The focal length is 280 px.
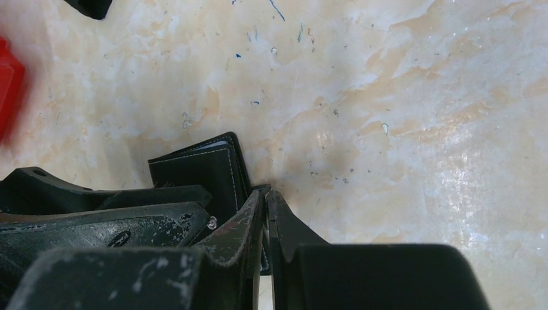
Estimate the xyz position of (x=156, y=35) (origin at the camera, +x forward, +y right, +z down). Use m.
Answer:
(0.210, -0.089, -0.092)

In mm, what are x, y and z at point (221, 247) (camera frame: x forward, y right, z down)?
(76, -14, 24)

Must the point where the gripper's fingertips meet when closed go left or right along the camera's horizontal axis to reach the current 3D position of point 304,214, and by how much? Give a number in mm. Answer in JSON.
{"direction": "right", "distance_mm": 24}

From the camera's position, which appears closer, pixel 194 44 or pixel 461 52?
pixel 461 52

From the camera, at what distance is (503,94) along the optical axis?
142mm

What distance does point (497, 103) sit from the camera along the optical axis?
0.472ft

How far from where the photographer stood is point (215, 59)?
7.72 inches

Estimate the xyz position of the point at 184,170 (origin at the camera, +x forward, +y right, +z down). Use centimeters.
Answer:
(20.3, -6.5, 1.0)

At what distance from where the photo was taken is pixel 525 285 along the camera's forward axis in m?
0.149

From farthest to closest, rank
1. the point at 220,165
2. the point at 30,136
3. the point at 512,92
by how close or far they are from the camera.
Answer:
the point at 30,136 → the point at 220,165 → the point at 512,92

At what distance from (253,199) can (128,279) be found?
3.75 inches

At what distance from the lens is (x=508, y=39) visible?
13.9 cm

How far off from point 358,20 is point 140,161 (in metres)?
0.193

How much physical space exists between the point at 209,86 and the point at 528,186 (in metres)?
0.199

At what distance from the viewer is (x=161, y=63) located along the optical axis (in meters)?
0.212

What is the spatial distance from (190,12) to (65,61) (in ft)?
0.451

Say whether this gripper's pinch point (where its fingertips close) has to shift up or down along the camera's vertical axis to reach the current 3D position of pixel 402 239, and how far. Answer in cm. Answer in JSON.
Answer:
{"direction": "down", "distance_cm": 3.0}

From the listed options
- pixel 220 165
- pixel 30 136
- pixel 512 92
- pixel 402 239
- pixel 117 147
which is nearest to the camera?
pixel 512 92

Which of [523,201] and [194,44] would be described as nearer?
[523,201]

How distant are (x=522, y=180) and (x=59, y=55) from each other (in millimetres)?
355

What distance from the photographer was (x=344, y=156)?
174 mm

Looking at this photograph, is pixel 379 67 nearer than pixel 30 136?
Yes

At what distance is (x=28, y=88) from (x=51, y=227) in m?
0.231

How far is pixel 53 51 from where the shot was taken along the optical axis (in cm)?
25.1

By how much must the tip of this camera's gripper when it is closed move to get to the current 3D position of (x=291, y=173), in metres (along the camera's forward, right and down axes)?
(0.038, 0.016, -0.009)

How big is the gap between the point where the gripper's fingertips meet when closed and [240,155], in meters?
0.055

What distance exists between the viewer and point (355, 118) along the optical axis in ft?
0.555
